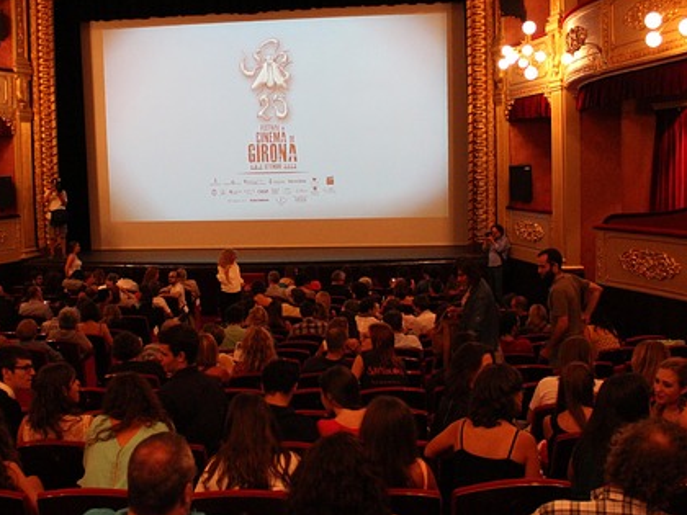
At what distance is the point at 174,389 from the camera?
16.0ft

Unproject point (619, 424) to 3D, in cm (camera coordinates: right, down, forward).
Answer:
(105, 64, 379)

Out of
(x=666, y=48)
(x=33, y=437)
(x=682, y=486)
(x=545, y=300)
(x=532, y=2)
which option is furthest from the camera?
(x=532, y=2)

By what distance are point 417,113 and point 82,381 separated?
32.5 feet

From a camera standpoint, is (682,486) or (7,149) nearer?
(682,486)

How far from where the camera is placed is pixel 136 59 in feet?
55.2

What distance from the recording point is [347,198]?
54.0 feet

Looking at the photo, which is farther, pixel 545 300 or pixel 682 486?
pixel 545 300

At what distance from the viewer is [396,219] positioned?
16.5 m

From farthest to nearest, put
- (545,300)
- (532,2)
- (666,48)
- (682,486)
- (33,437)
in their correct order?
1. (532,2)
2. (545,300)
3. (666,48)
4. (33,437)
5. (682,486)

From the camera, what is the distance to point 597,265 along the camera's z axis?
39.2 feet

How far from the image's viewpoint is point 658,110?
13847 mm

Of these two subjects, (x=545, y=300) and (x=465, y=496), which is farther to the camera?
(x=545, y=300)

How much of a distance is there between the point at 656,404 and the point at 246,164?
41.4ft

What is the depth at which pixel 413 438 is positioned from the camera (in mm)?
3560

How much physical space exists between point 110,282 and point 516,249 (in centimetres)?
685

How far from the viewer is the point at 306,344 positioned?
7857 millimetres

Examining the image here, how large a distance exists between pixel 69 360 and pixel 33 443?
11.0ft

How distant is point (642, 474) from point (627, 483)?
0.16 feet

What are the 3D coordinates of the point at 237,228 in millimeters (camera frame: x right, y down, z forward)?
(-1832, -512, 16751)

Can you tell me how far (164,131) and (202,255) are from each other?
94.7 inches

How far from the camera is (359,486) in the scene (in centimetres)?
256

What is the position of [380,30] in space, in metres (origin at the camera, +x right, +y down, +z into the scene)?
(0.62, -3.84, 16.31)
